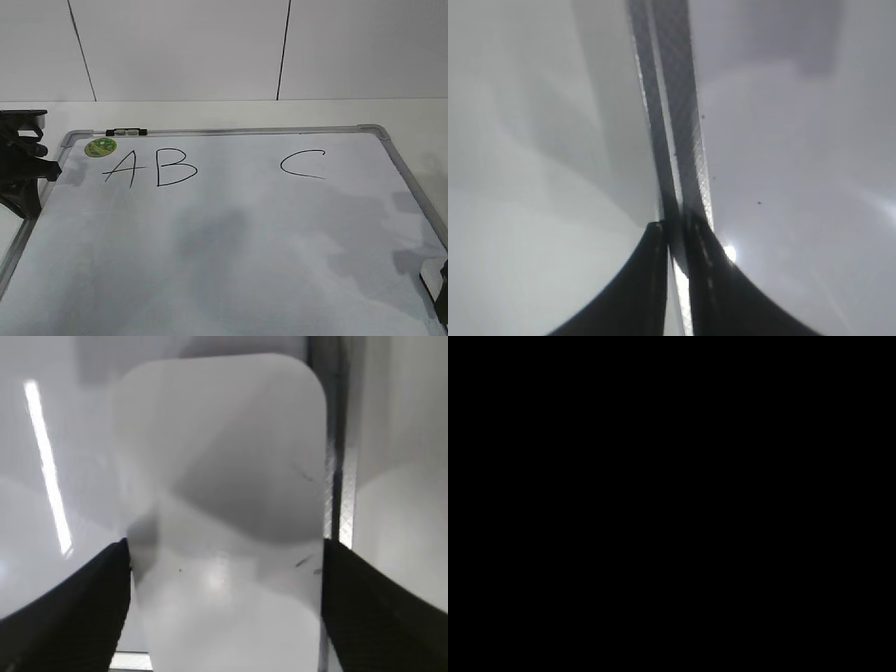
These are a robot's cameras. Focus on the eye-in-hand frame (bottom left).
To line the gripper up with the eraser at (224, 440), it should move 0.001 m to the right and 0.044 m up.
